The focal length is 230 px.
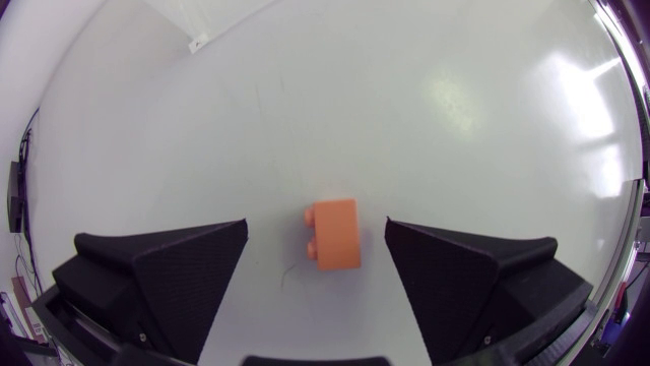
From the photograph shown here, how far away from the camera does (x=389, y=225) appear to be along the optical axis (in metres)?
0.102

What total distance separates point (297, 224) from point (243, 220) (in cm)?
3.3

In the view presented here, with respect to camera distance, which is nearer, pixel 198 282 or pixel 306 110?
pixel 198 282

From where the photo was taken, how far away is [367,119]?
0.133 m

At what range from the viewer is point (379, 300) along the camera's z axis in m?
0.118

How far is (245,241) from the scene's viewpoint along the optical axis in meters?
0.108

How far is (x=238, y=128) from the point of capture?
14.1cm

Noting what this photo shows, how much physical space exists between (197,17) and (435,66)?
0.207 m

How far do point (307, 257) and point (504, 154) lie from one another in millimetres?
148

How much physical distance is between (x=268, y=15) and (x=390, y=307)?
22.4 cm

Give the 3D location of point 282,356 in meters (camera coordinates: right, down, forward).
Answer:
(-0.022, 0.131, 0.118)

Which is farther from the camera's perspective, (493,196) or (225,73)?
(225,73)

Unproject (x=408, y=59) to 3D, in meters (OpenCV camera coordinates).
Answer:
(0.063, -0.072, 0.135)

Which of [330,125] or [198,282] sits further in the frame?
[330,125]

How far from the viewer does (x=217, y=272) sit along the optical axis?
0.253 ft

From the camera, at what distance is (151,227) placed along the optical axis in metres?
0.140

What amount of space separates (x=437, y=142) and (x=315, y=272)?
4.20 inches

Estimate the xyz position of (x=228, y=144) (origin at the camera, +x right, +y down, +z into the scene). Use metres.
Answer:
(-0.056, -0.013, 0.140)

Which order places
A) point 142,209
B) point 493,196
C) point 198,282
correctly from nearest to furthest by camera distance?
1. point 198,282
2. point 493,196
3. point 142,209

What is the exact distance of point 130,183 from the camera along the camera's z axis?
0.482ft

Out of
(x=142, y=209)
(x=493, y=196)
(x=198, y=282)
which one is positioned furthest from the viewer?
(x=142, y=209)

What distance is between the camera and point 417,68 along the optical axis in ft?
0.438

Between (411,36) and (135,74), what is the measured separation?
0.818 ft
